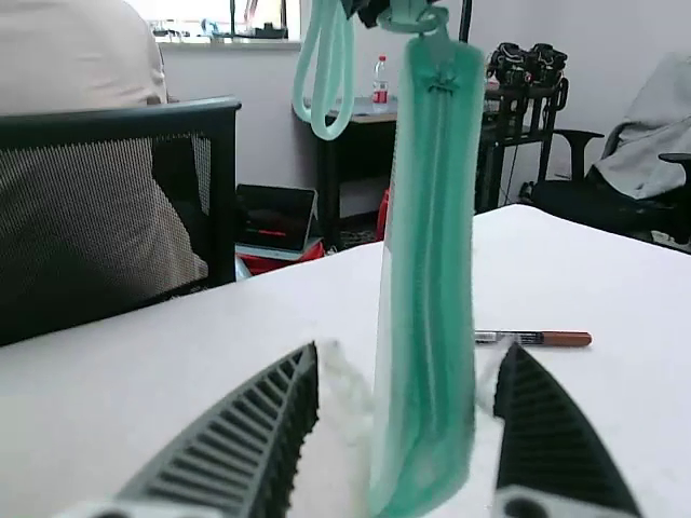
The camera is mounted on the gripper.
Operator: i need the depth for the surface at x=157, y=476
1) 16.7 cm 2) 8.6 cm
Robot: 2) 8.6 cm
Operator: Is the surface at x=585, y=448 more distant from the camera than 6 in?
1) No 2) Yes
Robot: 1) No
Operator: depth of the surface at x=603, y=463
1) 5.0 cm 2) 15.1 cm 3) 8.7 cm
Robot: 3) 8.7 cm
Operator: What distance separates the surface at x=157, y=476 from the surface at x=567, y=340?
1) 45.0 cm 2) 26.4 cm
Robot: 1) 45.0 cm
